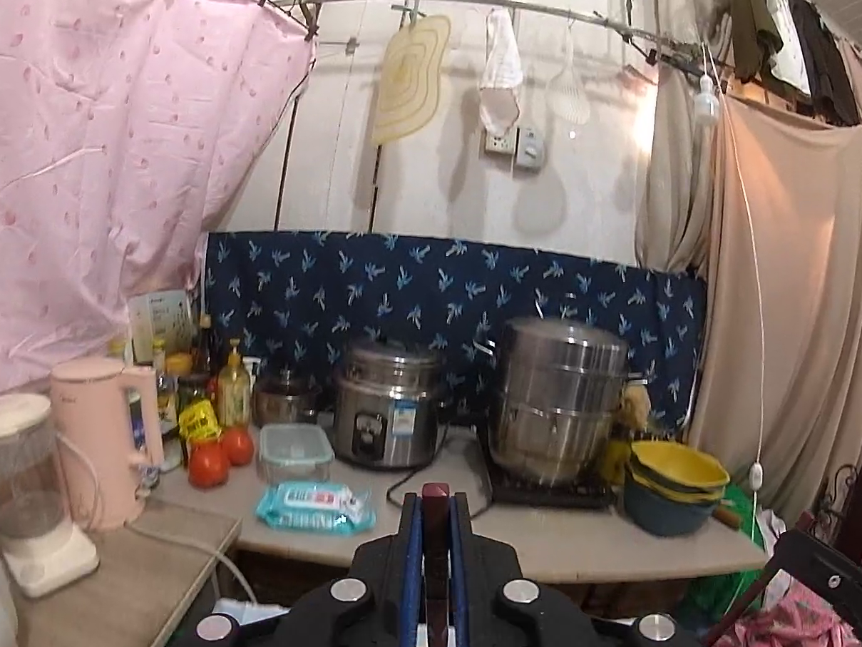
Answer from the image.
**Question:** Width of the steel steamer pot at (562,373) please.
A: 47.0 cm B: 25.1 cm
**Answer:** B

**Question:** Is the steel steamer pot at (562,373) or is the pink kettle the farther one from the camera?
A: the pink kettle B: the steel steamer pot
**Answer:** B

